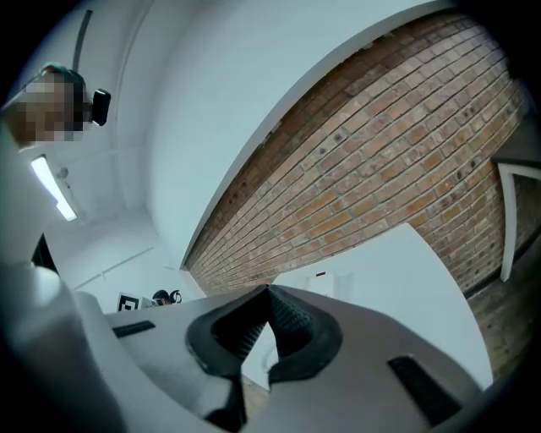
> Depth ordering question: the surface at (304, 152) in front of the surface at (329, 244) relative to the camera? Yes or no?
yes
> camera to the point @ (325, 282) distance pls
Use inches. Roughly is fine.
In this image, the depth of the point @ (325, 282) is roughly 19 inches.
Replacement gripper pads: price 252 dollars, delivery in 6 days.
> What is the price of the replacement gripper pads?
252 dollars
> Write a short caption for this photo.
Tilted gripper view of a brick-walled room
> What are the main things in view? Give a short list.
Gripper, white table, brick wall, ceiling light, person
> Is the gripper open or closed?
The black fingers look closed or nearly so, with their tips meeting.
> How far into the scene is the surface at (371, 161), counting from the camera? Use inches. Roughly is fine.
The surface at (371, 161) has a depth from the camera of 15 inches.
